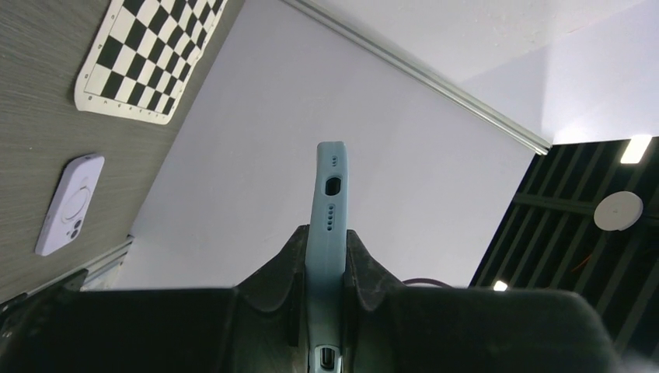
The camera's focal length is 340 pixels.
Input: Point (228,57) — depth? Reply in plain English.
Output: The photo places point (228,57) at a depth of 84.1cm.
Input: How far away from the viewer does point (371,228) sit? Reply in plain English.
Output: The camera is separated from point (371,228) by 94.2cm.
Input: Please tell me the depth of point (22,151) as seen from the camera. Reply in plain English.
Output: Point (22,151) sits 35.0cm from the camera.
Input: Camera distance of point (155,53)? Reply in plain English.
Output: The camera sees point (155,53) at a depth of 51.5cm.
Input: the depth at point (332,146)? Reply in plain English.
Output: The range from the camera to point (332,146) is 14.0cm.
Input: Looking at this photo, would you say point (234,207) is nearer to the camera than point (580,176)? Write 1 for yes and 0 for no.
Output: 1
